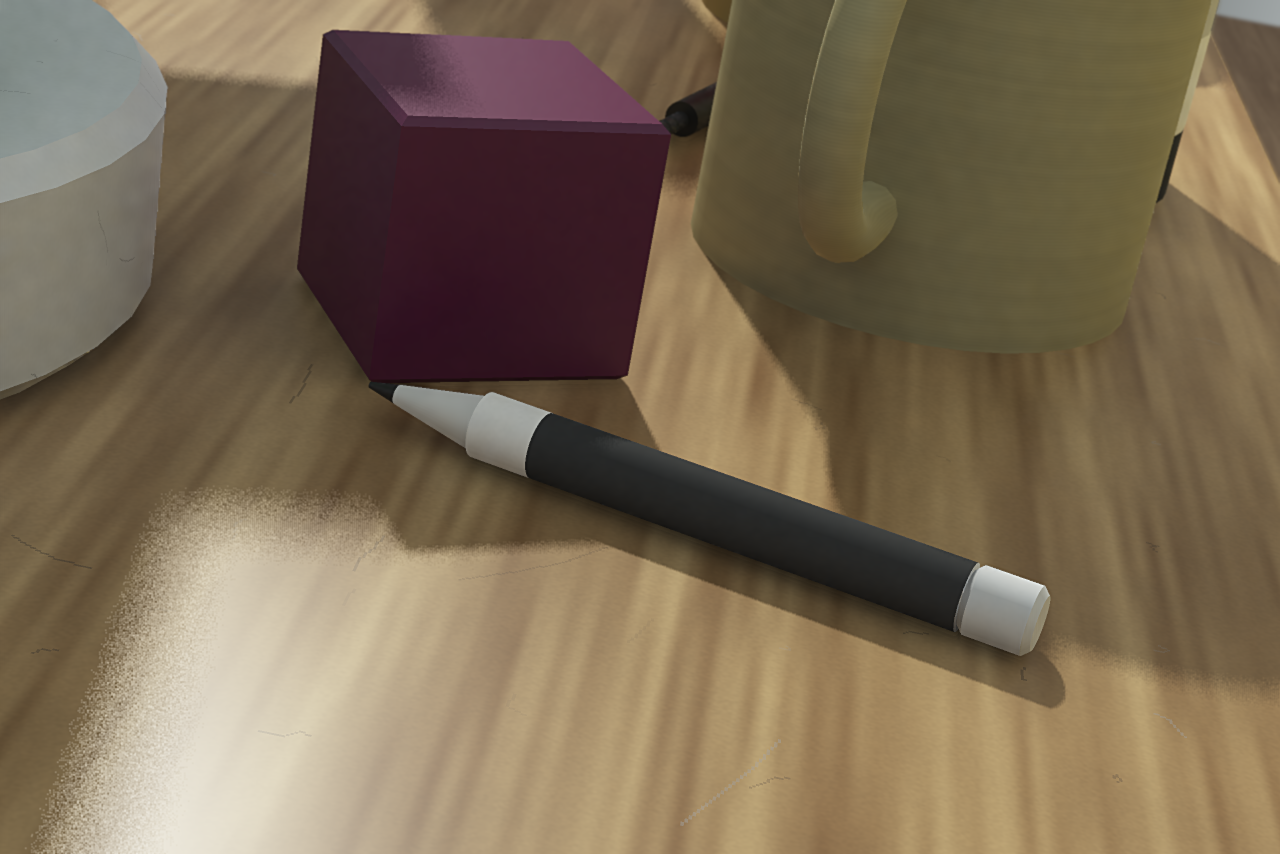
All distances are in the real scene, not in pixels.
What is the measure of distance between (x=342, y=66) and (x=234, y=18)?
157 millimetres

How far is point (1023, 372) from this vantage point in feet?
1.24

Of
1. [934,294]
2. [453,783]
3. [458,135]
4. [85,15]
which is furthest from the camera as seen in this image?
[934,294]

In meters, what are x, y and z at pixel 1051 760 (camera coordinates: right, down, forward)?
(0.049, 0.039, 0.269)

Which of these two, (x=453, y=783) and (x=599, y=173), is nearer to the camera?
(x=453, y=783)

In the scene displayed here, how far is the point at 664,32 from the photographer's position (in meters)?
0.53

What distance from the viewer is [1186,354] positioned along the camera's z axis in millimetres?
399

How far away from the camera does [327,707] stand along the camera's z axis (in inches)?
10.00

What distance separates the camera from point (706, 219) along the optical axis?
40.4 centimetres

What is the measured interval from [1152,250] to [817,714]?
207mm

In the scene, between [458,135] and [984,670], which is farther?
[458,135]

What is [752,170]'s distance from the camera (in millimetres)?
389

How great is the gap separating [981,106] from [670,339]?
0.204 feet

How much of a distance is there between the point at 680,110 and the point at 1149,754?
22.0 cm

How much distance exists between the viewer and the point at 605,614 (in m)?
0.28

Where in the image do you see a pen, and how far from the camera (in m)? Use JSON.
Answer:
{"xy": [737, 515], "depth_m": 0.298}

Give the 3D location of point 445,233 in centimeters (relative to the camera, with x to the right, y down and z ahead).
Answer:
(-2.8, -2.8, 32.5)

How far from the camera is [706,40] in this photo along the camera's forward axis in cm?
53.4
